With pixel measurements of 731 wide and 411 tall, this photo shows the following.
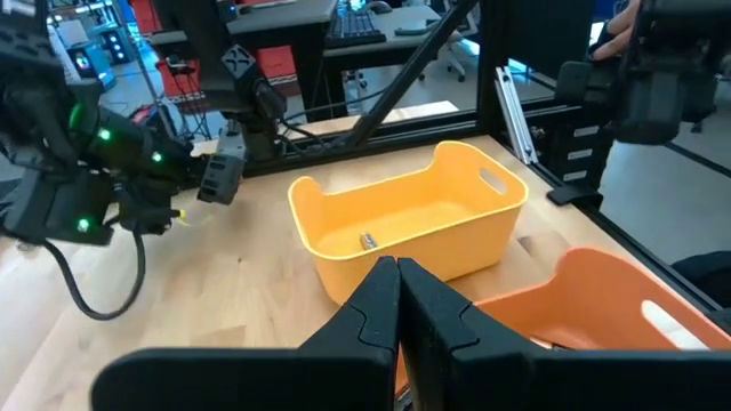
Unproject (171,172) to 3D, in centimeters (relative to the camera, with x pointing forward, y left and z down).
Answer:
(40.6, 21.7, -4.0)

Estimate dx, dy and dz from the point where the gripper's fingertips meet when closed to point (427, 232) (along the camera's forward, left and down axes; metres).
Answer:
(0.177, -0.036, -0.001)

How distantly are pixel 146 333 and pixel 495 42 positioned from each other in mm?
553

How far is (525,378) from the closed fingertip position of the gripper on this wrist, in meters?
0.072

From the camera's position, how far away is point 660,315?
0.754ft

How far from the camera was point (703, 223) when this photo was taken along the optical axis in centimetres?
153.9

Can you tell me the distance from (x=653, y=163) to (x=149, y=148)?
2.343m

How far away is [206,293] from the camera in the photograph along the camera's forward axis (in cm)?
36.9

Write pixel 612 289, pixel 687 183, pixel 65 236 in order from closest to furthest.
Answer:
pixel 612 289 → pixel 65 236 → pixel 687 183

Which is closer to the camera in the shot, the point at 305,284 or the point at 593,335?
the point at 593,335

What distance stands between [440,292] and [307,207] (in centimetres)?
31.6

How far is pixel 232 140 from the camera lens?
2.060 feet

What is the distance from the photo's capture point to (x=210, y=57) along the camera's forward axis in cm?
45.3

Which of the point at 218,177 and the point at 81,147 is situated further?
the point at 218,177

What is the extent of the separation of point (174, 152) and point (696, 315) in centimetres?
46.3

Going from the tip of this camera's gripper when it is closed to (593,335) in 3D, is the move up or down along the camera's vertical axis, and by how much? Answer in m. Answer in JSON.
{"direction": "down", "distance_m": 0.075}

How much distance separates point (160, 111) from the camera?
233.2 cm

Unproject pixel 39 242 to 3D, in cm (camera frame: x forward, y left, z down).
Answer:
(31.4, 28.3, 2.9)

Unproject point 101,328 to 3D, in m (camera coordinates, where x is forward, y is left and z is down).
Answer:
(0.346, 0.253, 0.113)

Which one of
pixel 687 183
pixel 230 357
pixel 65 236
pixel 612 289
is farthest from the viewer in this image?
pixel 687 183

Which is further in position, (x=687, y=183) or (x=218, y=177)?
(x=687, y=183)

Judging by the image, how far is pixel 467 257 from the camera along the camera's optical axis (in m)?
0.324

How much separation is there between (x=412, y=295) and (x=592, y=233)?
1.237ft

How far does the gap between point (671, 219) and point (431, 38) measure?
5.391 feet

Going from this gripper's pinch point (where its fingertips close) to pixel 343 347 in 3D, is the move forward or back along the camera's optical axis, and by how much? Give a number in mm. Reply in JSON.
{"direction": "back", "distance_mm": 52}

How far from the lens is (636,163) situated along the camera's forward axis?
77.04 inches

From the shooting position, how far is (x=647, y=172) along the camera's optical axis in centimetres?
187.7
